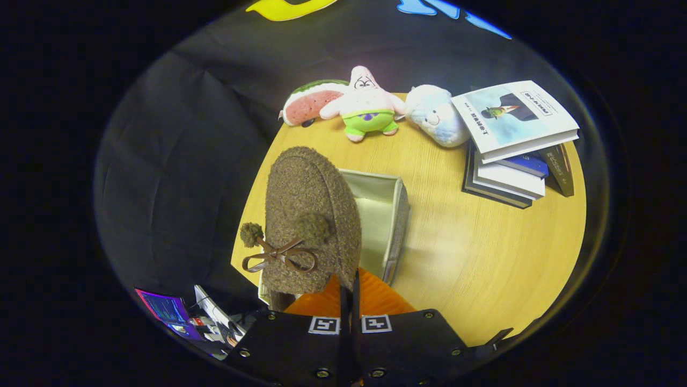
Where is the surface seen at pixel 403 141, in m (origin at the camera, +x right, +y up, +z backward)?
(0.138, 0.170, -0.408)

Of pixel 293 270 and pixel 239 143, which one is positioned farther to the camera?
pixel 239 143

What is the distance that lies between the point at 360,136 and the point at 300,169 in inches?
13.78

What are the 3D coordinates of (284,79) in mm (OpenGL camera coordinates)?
(-276, 593, -546)

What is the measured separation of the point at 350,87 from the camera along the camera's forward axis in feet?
1.269

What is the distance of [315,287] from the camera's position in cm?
10.6

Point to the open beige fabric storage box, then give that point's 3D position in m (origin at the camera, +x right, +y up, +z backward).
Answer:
(396,214), at (0.055, -0.019, -0.199)

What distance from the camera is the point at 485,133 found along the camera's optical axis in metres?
0.193

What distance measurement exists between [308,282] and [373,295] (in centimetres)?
4.5

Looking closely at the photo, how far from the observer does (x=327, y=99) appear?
432mm

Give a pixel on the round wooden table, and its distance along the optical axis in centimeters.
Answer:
[472,252], 27.7 centimeters

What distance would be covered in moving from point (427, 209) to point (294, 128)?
0.564 m

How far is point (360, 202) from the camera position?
0.394 m

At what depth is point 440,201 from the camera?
0.337m

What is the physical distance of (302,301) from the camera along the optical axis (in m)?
0.088

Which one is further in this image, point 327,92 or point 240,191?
point 240,191

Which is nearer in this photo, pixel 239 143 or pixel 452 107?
pixel 452 107

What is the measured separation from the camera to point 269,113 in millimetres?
815

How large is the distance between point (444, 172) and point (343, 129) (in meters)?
0.323
